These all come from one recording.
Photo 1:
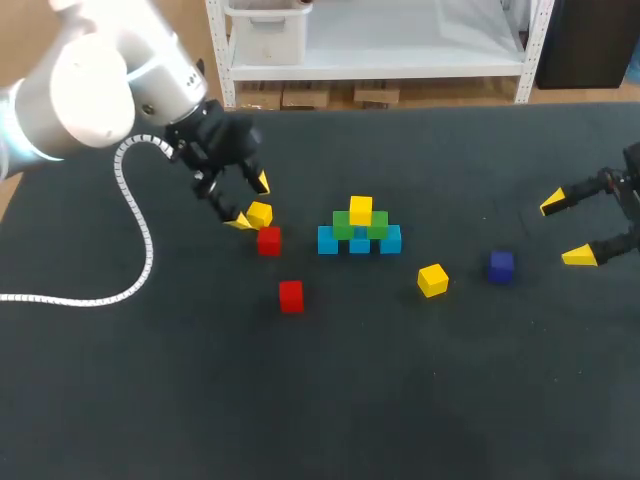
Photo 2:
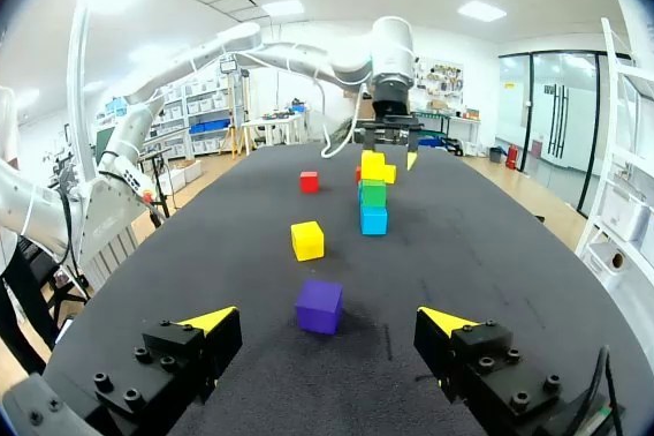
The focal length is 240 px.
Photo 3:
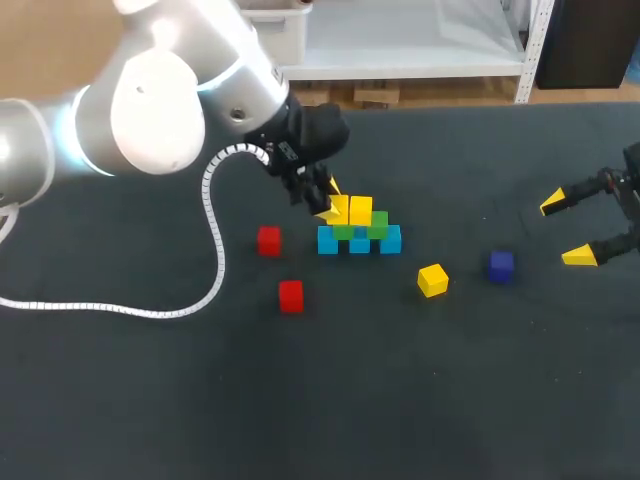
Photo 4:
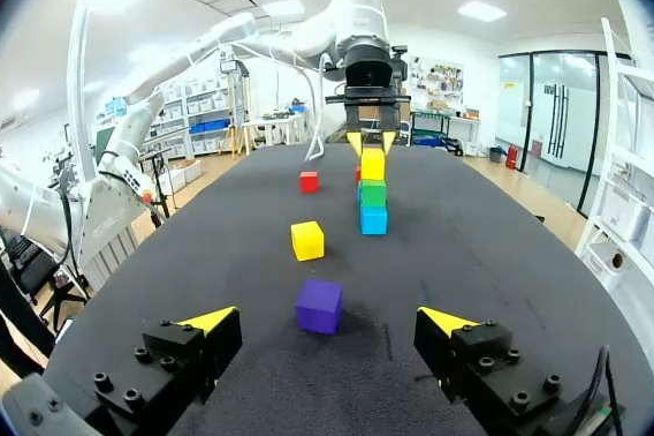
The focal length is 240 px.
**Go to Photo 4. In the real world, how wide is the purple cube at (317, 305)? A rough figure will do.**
roughly 32 mm

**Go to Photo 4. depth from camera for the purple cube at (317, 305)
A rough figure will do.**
Depth: 168 mm.

